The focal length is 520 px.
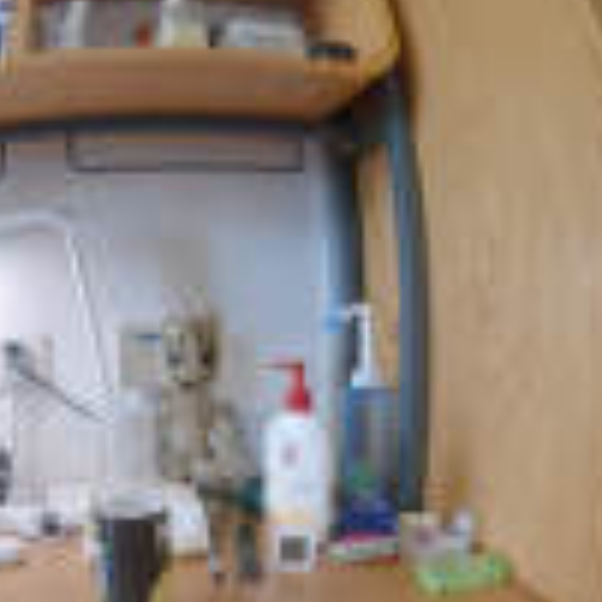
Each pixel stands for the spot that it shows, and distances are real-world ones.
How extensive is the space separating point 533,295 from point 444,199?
0.581ft

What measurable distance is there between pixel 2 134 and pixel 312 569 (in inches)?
24.10

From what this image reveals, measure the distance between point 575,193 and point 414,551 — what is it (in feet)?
1.25

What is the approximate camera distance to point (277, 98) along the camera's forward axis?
614 millimetres

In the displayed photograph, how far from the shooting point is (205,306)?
745 mm

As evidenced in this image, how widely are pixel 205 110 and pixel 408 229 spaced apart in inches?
11.30

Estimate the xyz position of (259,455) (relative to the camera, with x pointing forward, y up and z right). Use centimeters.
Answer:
(75.5, -23.0, -5.9)

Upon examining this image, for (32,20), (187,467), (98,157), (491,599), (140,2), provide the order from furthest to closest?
(140,2)
(98,157)
(187,467)
(32,20)
(491,599)

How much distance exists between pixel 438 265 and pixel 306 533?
13.21 inches

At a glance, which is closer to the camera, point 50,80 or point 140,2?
point 50,80

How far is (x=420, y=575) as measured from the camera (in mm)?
436

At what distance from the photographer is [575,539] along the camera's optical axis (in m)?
0.37

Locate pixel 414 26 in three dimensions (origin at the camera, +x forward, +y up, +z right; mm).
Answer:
(581, 355, 166)

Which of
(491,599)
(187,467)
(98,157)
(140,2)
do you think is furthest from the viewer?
(140,2)

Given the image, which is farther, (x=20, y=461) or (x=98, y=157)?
(x=98, y=157)

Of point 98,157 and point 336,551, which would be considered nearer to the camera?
point 336,551

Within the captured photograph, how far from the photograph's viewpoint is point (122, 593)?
0.29 m

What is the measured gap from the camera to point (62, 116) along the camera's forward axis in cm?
57.5

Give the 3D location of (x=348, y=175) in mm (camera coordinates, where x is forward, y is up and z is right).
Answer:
(780, 192, 79)

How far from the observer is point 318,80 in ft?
1.86

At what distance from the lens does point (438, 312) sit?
1.986ft

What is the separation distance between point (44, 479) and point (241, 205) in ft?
1.64

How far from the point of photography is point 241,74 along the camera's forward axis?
539 millimetres
